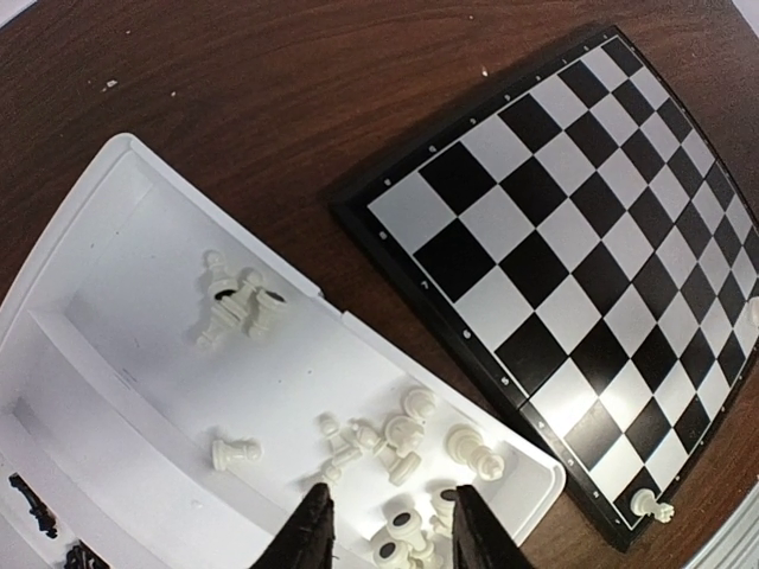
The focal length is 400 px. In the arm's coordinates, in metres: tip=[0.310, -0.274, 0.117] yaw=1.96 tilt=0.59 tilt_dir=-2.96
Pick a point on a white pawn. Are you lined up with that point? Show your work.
White pawn: pixel (644, 504)
Where the gripper would land: (367, 433)
Gap right in the picture ≈ 0.166 m
Gap up in the picture ≈ -0.058 m
Picture right, in the arm's axes = (cos(yaw), sin(yaw)) = (cos(1.96), sin(1.96)) = (-0.379, 0.925)
Picture up, in the arm's axes = (-sin(yaw), cos(yaw)) = (-0.925, -0.379)
Move = gap right * picture right + gap up * picture up = 0.166 * (-0.379, 0.925) + (-0.058) * (-0.925, -0.379) = (-0.009, 0.176) m
Target = tip + move = (0.310, -0.274) + (-0.009, 0.176) = (0.301, -0.098) m
Distance to move = sqrt((-0.009)^2 + 0.176^2) = 0.176 m
Lined up (within 0.02 m)? 0.176 >= 0.02, so no
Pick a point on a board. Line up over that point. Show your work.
Board: pixel (567, 234)
Where the gripper would land: (367, 433)
Gap right in the picture ≈ 0.109 m
Gap up in the picture ≈ 0.103 m
Picture right, in the arm's axes = (cos(yaw), sin(yaw)) = (cos(1.96), sin(1.96)) = (-0.379, 0.925)
Picture up, in the arm's axes = (-sin(yaw), cos(yaw)) = (-0.925, -0.379)
Move = gap right * picture right + gap up * picture up = 0.109 * (-0.379, 0.925) + 0.103 * (-0.925, -0.379) = (-0.137, 0.062) m
Target = tip + move = (0.310, -0.274) + (-0.137, 0.062) = (0.173, -0.212) m
Distance to move = sqrt((-0.137)^2 + 0.062^2) = 0.150 m
Lined up before moving (within 0.02 m)? 0.150 >= 0.02, so no
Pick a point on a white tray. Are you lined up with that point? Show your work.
White tray: pixel (114, 402)
Where the gripper would land: (367, 433)
Gap right in the picture ≈ -0.123 m
Gap up in the picture ≈ 0.011 m
Picture right, in the arm's axes = (cos(yaw), sin(yaw)) = (cos(1.96), sin(1.96)) = (-0.379, 0.925)
Picture up, in the arm's axes = (-sin(yaw), cos(yaw)) = (-0.925, -0.379)
Move = gap right * picture right + gap up * picture up = -0.123 * (-0.379, 0.925) + 0.011 * (-0.925, -0.379) = (0.036, -0.118) m
Target = tip + move = (0.310, -0.274) + (0.036, -0.118) = (0.346, -0.392) m
Distance to move = sqrt(0.036^2 + (-0.118)^2) = 0.123 m
Lined up (within 0.02 m)? 0.123 >= 0.02, so no
